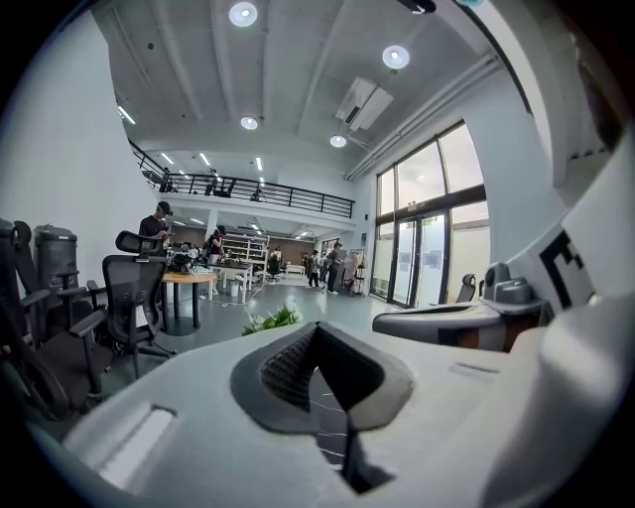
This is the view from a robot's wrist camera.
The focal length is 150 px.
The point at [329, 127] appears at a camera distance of four hundred twenty-three centimetres.
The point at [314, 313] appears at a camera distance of three hundred centimetres.
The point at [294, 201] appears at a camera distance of five hundred forty-one centimetres.
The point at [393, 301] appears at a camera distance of four hundred two centimetres.
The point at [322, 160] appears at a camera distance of five hundred thirty-two centimetres.
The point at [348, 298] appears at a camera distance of four hundred forty-eight centimetres.
